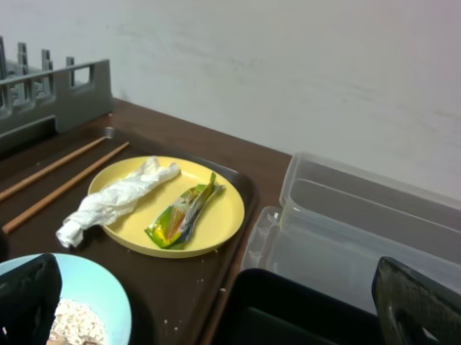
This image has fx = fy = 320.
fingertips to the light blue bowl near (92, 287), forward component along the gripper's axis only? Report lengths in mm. Looks like 114 millimeters.
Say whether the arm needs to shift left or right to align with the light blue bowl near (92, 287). For the light blue bowl near (92, 287), it's left.
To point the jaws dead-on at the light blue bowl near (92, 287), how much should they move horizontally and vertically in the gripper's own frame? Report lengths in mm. It's 95 millimeters to the left and 118 millimeters down.
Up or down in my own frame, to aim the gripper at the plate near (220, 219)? In the gripper's frame, the vertical direction toward the plate near (220, 219) is down.
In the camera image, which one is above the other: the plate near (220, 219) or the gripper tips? The plate near (220, 219) appears above the gripper tips in the camera image.
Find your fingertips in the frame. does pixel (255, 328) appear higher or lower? Pixel (255, 328) is lower in the frame.
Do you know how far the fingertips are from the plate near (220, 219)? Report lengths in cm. Looks like 29.0 centimeters.
